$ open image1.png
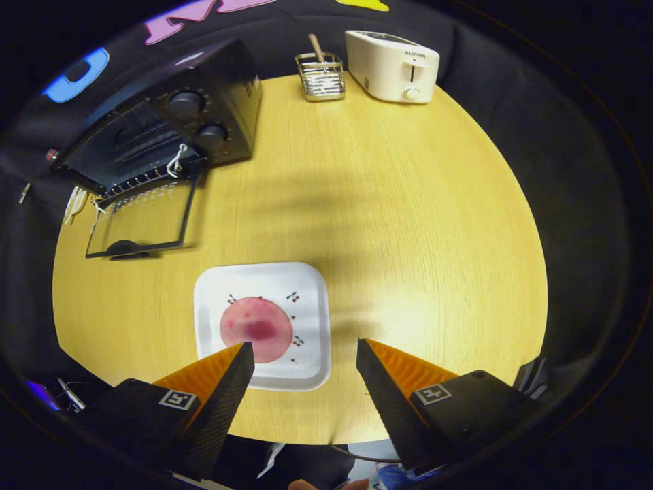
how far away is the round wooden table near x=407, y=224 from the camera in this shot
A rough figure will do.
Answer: 245mm.
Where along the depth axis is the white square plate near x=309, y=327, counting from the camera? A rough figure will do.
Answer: 217mm.
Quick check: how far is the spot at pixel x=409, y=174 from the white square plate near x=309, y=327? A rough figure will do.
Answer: 243mm.
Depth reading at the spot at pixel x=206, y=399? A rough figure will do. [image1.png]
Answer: 62mm.
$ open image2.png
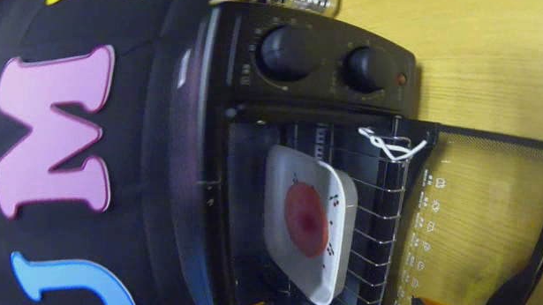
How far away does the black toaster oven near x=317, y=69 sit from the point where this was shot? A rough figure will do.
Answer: 176mm.
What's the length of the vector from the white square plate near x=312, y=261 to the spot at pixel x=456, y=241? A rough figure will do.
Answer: 141mm.
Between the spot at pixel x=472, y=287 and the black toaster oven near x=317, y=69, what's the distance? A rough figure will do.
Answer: 242mm.
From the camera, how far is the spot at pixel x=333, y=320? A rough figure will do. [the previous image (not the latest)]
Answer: 219mm.
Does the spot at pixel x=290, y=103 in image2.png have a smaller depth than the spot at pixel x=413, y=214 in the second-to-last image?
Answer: Yes.
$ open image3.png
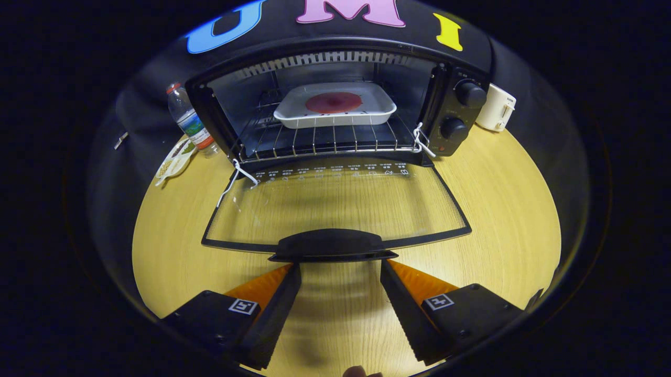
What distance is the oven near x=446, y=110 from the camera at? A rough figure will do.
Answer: 154mm.
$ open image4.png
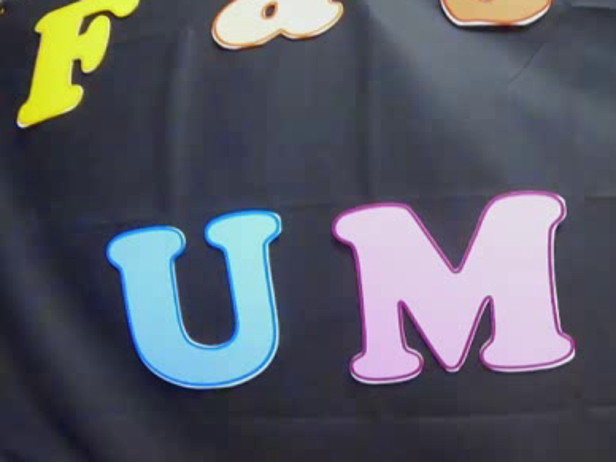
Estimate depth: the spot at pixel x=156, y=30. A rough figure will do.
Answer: 1029mm.
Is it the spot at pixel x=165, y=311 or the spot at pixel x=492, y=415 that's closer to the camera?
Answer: The spot at pixel x=492, y=415.
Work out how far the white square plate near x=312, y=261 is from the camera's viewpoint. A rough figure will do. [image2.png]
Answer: 262mm.
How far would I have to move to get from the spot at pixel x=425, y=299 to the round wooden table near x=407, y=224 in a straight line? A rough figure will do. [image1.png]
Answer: 99mm.
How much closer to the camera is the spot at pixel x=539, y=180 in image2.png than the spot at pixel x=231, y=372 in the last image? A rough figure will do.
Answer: 766mm.
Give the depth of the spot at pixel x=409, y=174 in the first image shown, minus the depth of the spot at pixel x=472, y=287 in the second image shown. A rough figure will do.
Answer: 85mm.
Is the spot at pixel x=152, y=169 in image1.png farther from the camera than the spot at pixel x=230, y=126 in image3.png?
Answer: Yes.
